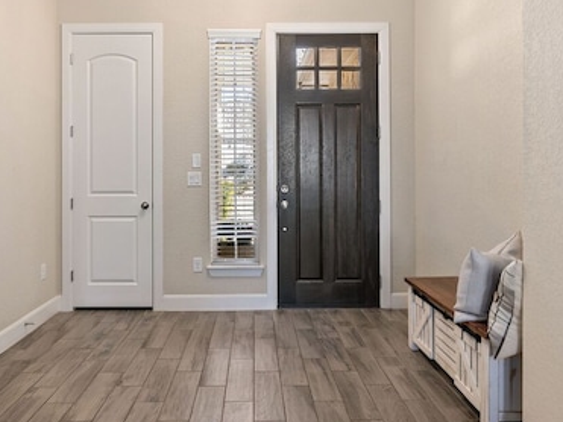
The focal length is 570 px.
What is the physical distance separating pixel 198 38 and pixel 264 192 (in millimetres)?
1420

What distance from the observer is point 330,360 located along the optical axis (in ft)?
11.9

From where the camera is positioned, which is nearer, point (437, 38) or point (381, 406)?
point (381, 406)

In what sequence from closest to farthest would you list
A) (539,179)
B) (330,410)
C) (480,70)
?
(539,179) → (330,410) → (480,70)

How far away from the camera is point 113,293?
4.88 metres

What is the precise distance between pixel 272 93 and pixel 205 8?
92 cm

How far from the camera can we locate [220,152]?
4.83 metres

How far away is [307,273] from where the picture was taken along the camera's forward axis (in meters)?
4.96

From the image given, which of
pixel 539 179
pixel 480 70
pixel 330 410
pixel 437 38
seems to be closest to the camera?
pixel 539 179

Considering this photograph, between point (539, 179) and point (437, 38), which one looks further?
point (437, 38)

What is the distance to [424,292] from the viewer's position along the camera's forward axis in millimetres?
3503

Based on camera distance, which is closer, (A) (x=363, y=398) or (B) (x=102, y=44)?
(A) (x=363, y=398)

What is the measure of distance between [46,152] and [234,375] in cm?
247

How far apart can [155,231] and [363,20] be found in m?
2.52

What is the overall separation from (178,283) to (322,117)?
187 cm

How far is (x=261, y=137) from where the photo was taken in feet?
15.9

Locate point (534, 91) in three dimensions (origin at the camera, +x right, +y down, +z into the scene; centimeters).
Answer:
(97, -46, 221)

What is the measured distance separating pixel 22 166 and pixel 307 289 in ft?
8.15

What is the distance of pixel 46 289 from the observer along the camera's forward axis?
458cm

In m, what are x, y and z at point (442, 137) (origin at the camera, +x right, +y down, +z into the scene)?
(1.18, -0.55, 4.25)

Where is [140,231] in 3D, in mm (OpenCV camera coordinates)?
(-1201, 169, 4850)

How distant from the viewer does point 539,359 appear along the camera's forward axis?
2243 millimetres

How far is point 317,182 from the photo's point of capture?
4.89 m
